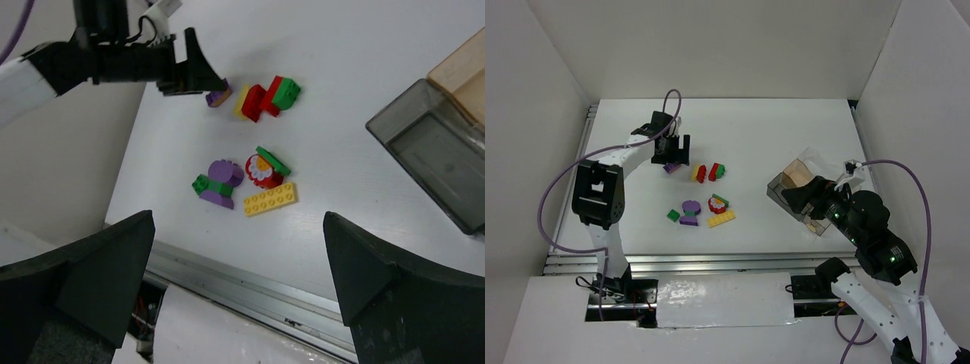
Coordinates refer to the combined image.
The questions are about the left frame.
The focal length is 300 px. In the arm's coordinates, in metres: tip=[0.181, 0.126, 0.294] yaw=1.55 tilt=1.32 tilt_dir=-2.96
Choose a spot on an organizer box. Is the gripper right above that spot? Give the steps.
Organizer box: at (435, 148)
Spot straight below the gripper: (392, 263)
Offset right in the image ≈ 0.072 m
Offset up in the image ≈ 0.131 m
Image right, in the arm's axes = (cos(yaw), sin(yaw)) = (cos(1.55), sin(1.55)) = (0.021, 1.000)
Image up, in the arm's axes = (-sin(yaw), cos(yaw)) = (-1.000, 0.021)
Move = offset right * image right + offset up * image up = 0.072 * (0.021, 1.000) + 0.131 * (-1.000, 0.021) = (-0.129, 0.075) m
Goal = tip + move = (0.181, 0.126) + (-0.129, 0.075) = (0.052, 0.201) m
Distance to move = sqrt((-0.129)^2 + 0.075^2) = 0.149 m
Lined up (within 0.02 m)? 0.149 >= 0.02, so no
